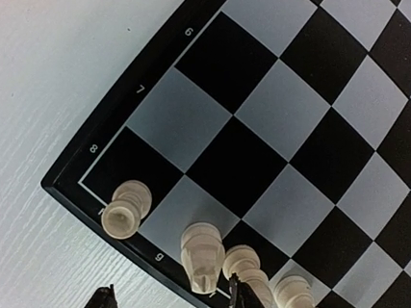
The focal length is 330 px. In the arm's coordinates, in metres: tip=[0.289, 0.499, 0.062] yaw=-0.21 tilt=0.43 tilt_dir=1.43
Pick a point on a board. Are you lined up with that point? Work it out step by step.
Board: at (161, 61)
Going straight down, the gripper lands at: (174, 250)
Error right in the picture ≈ -0.005 m
Error up in the picture ≈ 0.081 m
Picture right, in the arm's axes = (cos(yaw), sin(yaw)) = (cos(-0.21), sin(-0.21)) = (0.978, -0.208)
Picture up, in the arm's axes = (-sin(yaw), cos(yaw)) = (0.208, 0.978)
Move = error right * picture right + error up * picture up = -0.005 * (0.978, -0.208) + 0.081 * (0.208, 0.978) = (0.012, 0.080) m
Target = tip + move = (0.289, 0.499) + (0.012, 0.080) = (0.301, 0.579) m
Length of the move = sqrt(0.012^2 + 0.080^2) = 0.081 m
Lined up (within 0.02 m)? 0.081 >= 0.02, so no
